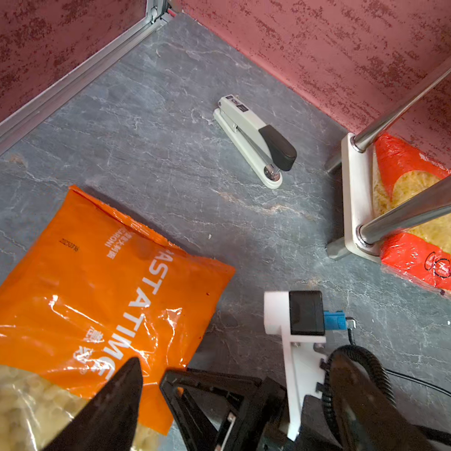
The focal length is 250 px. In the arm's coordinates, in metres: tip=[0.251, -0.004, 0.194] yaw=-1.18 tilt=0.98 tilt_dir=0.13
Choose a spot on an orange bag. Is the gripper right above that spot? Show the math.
Orange bag: pixel (438, 254)
Spot straight below the gripper: (165, 365)
Error right in the picture ≈ 0.291 m
Error up in the picture ≈ 0.107 m
Picture right, in the arm's axes = (cos(yaw), sin(yaw)) = (cos(-1.18), sin(-1.18)) = (0.381, -0.925)
Picture up, in the arm's axes = (-sin(yaw), cos(yaw)) = (0.925, 0.381)
Move = error right * picture right + error up * picture up = 0.291 * (0.381, -0.925) + 0.107 * (0.925, 0.381) = (0.210, -0.228) m
Target = tip + move = (0.251, -0.004) + (0.210, -0.228) = (0.461, -0.232) m
Distance to move = sqrt(0.210^2 + (-0.228)^2) = 0.310 m
Lined up (within 0.02 m)? 0.310 >= 0.02, so no
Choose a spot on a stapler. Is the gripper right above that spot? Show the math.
Stapler: pixel (265, 147)
Spot straight below the gripper: (165, 365)
Error right in the picture ≈ 0.105 m
Error up in the picture ≈ 0.261 m
Picture right, in the arm's axes = (cos(yaw), sin(yaw)) = (cos(-1.18), sin(-1.18)) = (0.381, -0.925)
Picture up, in the arm's axes = (-sin(yaw), cos(yaw)) = (0.925, 0.381)
Move = error right * picture right + error up * picture up = 0.105 * (0.381, -0.925) + 0.261 * (0.925, 0.381) = (0.281, 0.002) m
Target = tip + move = (0.251, -0.004) + (0.281, 0.002) = (0.532, -0.002) m
Distance to move = sqrt(0.281^2 + 0.002^2) = 0.281 m
Lined up (within 0.02 m)? 0.281 >= 0.02, so no
